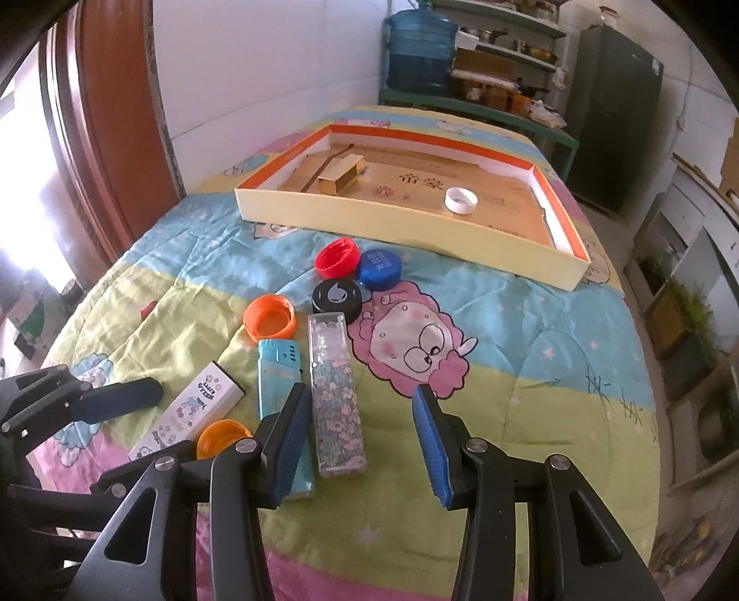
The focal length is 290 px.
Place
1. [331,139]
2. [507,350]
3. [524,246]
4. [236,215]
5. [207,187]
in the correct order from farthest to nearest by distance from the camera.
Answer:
[331,139] > [207,187] > [236,215] > [524,246] > [507,350]

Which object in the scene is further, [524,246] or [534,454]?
[524,246]

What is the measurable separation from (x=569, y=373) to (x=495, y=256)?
10.0cm

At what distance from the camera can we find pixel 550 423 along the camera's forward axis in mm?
126

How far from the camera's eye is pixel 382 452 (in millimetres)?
121

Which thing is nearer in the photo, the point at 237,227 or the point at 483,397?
the point at 483,397

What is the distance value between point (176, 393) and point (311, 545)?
10.8 cm

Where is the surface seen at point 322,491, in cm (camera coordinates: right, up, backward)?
(-1.9, -7.7, -10.8)

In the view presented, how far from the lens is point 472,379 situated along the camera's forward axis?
145 millimetres

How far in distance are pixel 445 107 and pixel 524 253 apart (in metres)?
0.997

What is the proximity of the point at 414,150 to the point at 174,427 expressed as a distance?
404 millimetres

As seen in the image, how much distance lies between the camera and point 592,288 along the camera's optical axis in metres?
0.196

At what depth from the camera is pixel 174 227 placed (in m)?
0.234

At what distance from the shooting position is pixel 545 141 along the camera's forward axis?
1.526 meters

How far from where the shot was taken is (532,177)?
0.302 meters

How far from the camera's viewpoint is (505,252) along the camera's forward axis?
18.8cm

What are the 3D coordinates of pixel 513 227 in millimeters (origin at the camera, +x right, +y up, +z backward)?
(143, 86, -238)

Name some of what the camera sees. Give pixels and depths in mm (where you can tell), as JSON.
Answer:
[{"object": "teal lighter", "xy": [282, 392]}, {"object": "small gold carton", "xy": [339, 175], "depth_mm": 249}, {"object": "clear floral case", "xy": [336, 397]}]
